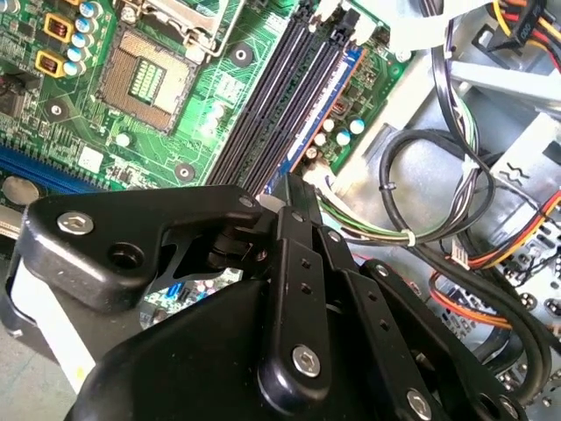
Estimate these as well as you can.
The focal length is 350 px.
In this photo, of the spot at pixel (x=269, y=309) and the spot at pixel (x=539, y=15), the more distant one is the spot at pixel (x=539, y=15).
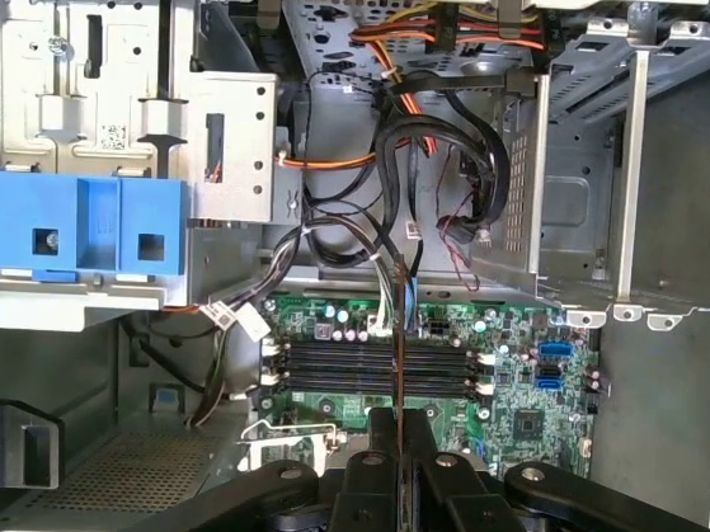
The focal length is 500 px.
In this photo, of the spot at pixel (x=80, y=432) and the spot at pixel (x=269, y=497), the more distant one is the spot at pixel (x=80, y=432).
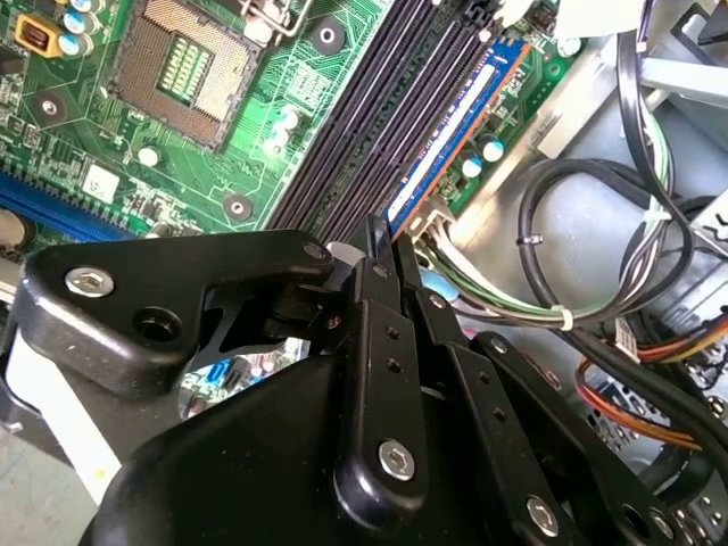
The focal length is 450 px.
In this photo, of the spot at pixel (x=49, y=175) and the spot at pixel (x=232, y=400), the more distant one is the spot at pixel (x=49, y=175).
